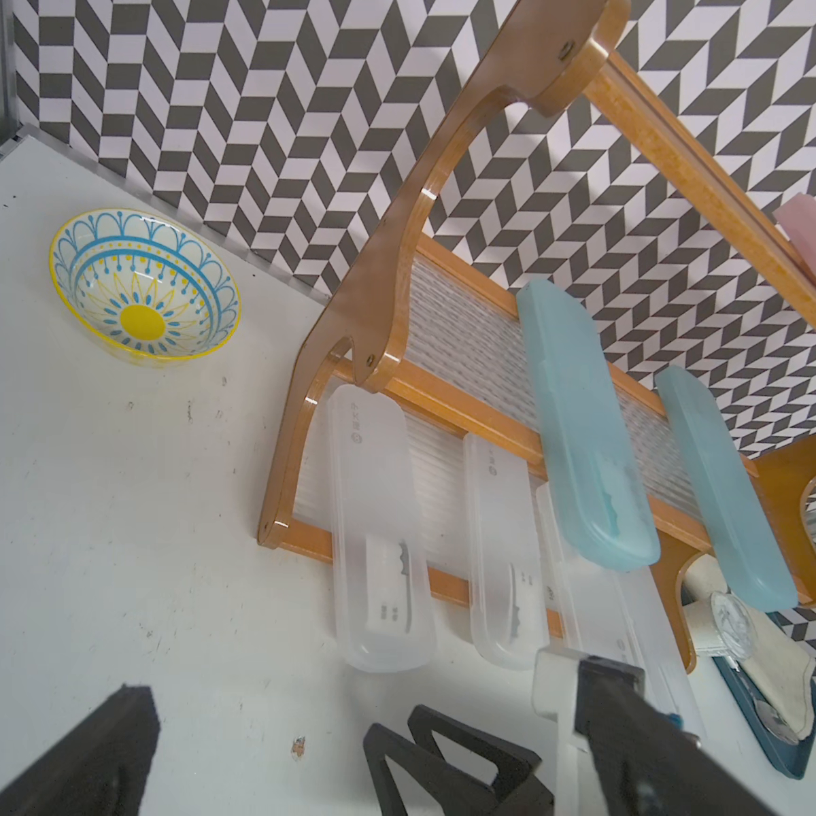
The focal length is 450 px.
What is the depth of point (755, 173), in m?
0.39
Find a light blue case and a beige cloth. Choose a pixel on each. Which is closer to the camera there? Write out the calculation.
Light blue case: pixel (602, 505), depth: about 26.6 cm
Beige cloth: pixel (779, 667), depth: about 62.7 cm
Compare the depths: 26.6 < 62.7
Answer: light blue case
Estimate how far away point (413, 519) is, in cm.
41.2
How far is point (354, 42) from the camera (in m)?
0.35
